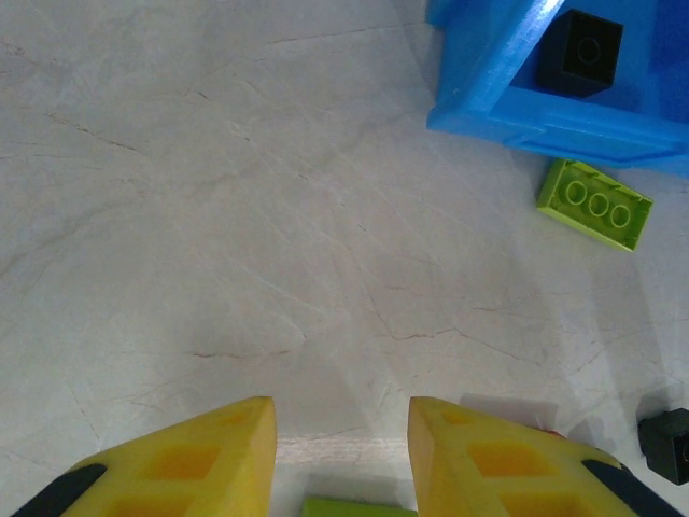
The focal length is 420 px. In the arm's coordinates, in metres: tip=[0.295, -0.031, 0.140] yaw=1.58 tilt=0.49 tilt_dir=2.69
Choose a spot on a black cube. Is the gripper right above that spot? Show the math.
Black cube: at (663, 433)
Spot straight below the gripper: (284, 325)
Offset right in the picture ≈ 0.218 m
Offset up in the picture ≈ -0.072 m
Picture right, in the arm's axes = (cos(yaw), sin(yaw)) = (cos(1.58), sin(1.58)) = (-0.009, 1.000)
Picture up, in the arm's axes = (-sin(yaw), cos(yaw)) = (-1.000, -0.009)
Move = offset right × picture right + offset up × picture up = 0.218 × (-0.009, 1.000) + (-0.072) × (-1.000, -0.009) = (0.070, 0.219) m
Target = tip + move = (0.295, -0.031) + (0.070, 0.219) = (0.365, 0.188) m
Length of the move = √(0.070² + 0.219²) = 0.230 m
Lined up (within 0.02 m)? 0.230 ≥ 0.02, so no
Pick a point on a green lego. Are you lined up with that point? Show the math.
Green lego: at (579, 196)
Spot straight below the gripper: (284, 325)
Offset right in the picture ≈ 0.161 m
Offset up in the picture ≈ 0.066 m
Picture right, in the arm's axes = (cos(yaw), sin(yaw)) = (cos(1.58), sin(1.58)) = (-0.009, 1.000)
Picture up, in the arm's axes = (-sin(yaw), cos(yaw)) = (-1.000, -0.009)
Move = offset right × picture right + offset up × picture up = 0.161 × (-0.009, 1.000) + 0.066 × (-1.000, -0.009) = (-0.067, 0.160) m
Target = tip + move = (0.295, -0.031) + (-0.067, 0.160) = (0.228, 0.129) m
Length of the move = √((-0.067)² + 0.160²) = 0.173 m
Lined up (within 0.02 m)? 0.173 ≥ 0.02, so no
